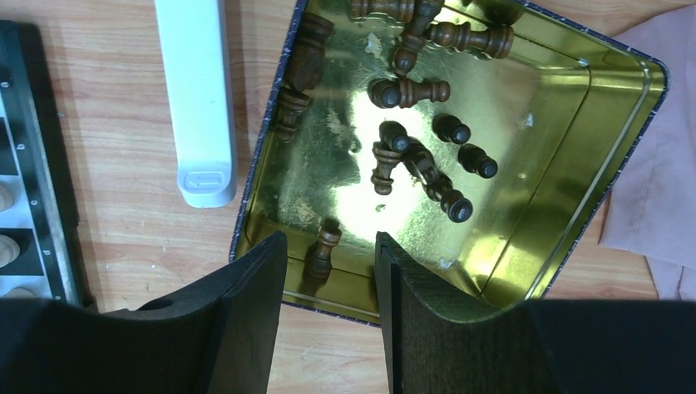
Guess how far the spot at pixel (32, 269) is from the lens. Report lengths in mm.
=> 210 millimetres
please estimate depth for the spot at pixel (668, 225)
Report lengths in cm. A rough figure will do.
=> 22 centimetres
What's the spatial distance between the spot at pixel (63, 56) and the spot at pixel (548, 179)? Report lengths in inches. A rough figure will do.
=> 11 inches
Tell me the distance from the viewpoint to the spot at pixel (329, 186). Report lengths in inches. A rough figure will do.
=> 9 inches
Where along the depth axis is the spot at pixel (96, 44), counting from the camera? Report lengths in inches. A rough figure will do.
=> 7 inches
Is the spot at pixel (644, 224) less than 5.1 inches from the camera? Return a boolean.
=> false
